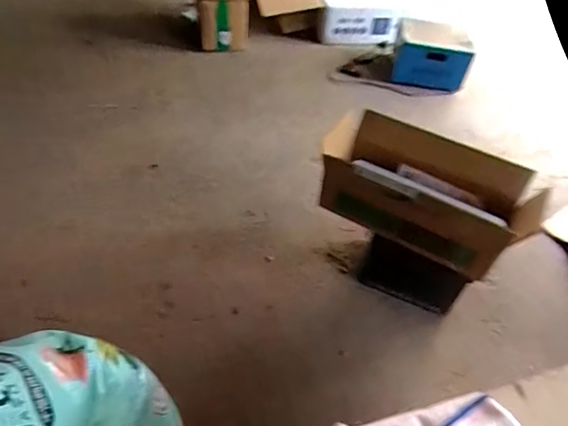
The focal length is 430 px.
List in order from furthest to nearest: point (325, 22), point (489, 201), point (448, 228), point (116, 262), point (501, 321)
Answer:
point (325, 22) > point (116, 262) > point (501, 321) > point (489, 201) > point (448, 228)

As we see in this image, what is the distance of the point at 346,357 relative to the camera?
36.66 inches

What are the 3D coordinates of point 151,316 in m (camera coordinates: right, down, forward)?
(-0.304, 0.237, 0.992)

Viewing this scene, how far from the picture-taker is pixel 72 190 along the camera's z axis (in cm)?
136.2

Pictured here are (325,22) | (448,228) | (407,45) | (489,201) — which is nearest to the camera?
(448,228)

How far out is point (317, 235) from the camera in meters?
1.137

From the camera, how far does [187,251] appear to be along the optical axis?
1.117 m

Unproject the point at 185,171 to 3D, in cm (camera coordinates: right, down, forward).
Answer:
(-28.3, -12.0, 124.6)

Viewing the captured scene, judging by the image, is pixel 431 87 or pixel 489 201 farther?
pixel 431 87

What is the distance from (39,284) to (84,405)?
52.1cm

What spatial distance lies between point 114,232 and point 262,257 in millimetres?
434

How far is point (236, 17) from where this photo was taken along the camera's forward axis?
1484 mm

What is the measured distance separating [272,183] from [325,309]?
0.417m

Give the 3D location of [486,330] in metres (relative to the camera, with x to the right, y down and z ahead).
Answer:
(0.456, 0.264, 0.976)

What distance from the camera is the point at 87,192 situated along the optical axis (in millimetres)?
1318

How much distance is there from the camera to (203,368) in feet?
3.126

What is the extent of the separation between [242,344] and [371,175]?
1.562ft

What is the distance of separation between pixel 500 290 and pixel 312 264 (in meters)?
0.467

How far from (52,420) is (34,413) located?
0.100ft

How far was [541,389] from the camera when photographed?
47.7cm

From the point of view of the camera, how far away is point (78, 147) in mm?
1310

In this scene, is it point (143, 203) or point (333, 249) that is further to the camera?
point (143, 203)

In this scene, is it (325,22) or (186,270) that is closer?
(186,270)
